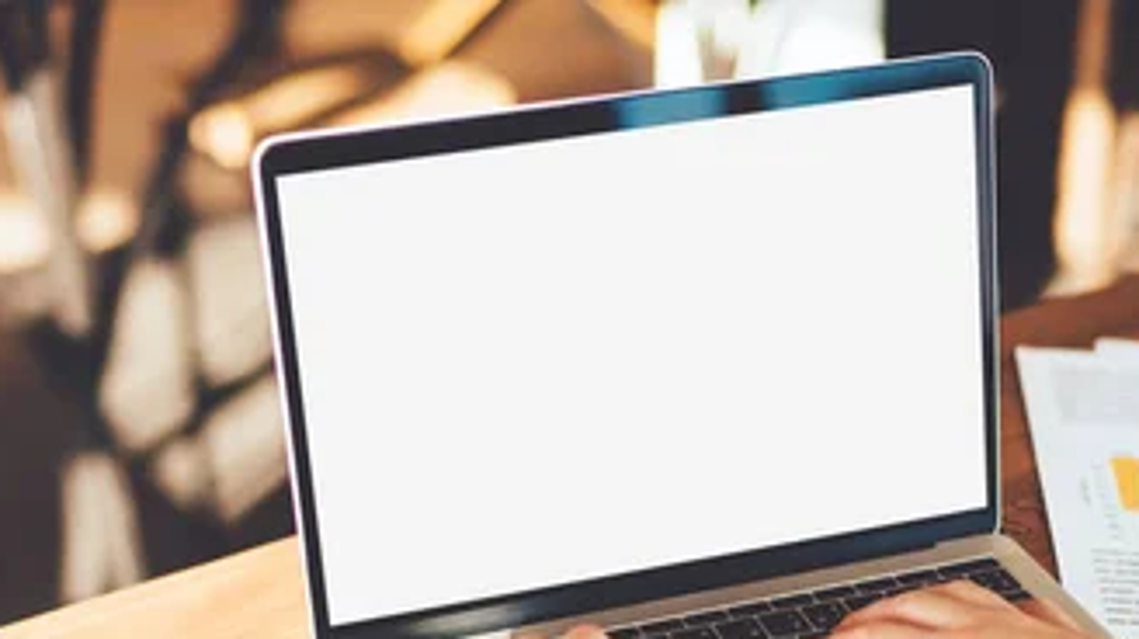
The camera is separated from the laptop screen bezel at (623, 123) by 86.4cm.
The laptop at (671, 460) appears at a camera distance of 90.2cm.
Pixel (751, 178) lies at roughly 88.9cm from the camera.
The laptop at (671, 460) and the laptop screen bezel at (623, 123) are 13.4cm apart.
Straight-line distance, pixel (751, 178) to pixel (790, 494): 12.8cm.
